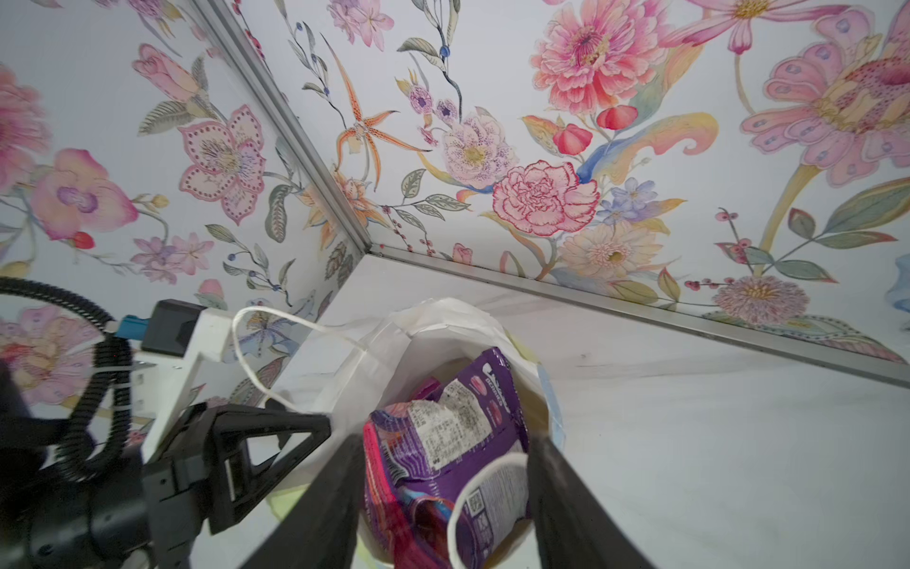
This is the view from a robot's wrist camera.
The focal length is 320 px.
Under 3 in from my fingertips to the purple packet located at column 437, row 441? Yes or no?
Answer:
No
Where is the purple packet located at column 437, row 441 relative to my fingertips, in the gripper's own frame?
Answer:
0.1 in to the left, 4.6 in down and 3.5 in forward
